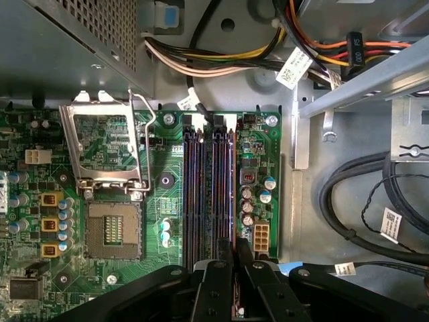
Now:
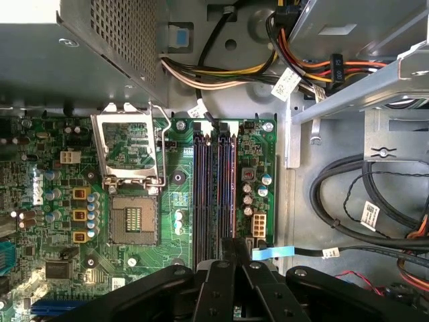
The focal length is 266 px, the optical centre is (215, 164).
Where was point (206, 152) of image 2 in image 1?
[199, 151]
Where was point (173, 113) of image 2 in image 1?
[160, 104]
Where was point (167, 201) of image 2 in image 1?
[153, 208]
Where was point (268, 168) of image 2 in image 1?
[271, 169]
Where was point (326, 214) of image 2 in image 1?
[339, 223]
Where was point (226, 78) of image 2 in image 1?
[223, 63]
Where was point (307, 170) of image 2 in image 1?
[316, 171]
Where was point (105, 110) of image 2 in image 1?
[76, 100]
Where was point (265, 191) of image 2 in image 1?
[268, 197]
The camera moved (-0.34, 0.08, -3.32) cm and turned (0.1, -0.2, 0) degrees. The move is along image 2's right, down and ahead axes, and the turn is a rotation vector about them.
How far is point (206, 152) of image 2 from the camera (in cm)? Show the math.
Match in image 1: (199, 151)
Lens distortion: small
Without the rotation = (199, 151) rotated by (-0.1, 0.2, 0) degrees = (200, 151)
Disparity in x = 200 - 206 = -6 px, too small to triangulate
Depth by eye ≈ 21.5 cm
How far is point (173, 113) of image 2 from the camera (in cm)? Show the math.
Match in image 1: (160, 104)
Lens distortion: small
Without the rotation = (160, 104) rotated by (-0.1, 0.2, 0) degrees = (161, 105)
Disparity in x = 161 - 173 = -12 px
Pixels from centre = 161 - 215 = -54 px
Depth = (focal length · move right - pixels from centre · move ahead) / disparity = (266 · (-0.34) - (-54) · (-3.32)) / (-12) = (-90.44 - 179.28) / (-12) = -269.72 / (-12) = 22.5 cm
